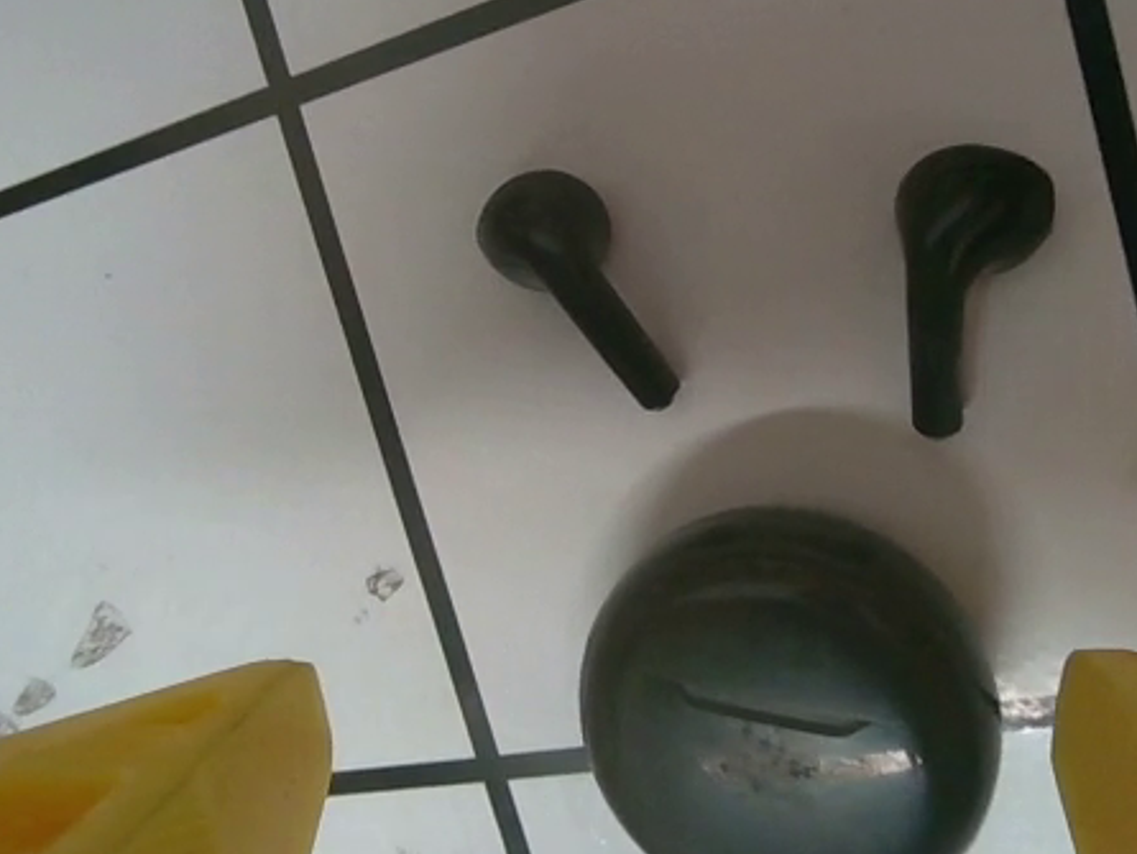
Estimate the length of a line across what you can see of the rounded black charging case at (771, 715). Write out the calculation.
Real span ≈ 4.9 cm
Edge pixels: (581, 715), (997, 715)
Span in pixels = 997 - 581 = 416 px
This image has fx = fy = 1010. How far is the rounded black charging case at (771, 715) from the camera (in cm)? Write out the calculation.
Distance = focal length × real span / span in pixels = 1010 × 4.9 / 416 = 11.9 cm
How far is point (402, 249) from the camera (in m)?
0.136
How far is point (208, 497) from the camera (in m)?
0.153
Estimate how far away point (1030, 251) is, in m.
0.109
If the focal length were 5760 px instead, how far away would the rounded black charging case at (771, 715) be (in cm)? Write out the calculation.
Distance = focal length × real span / span in pixels = 5760 × 4.9 / 416 = 67.8 cm
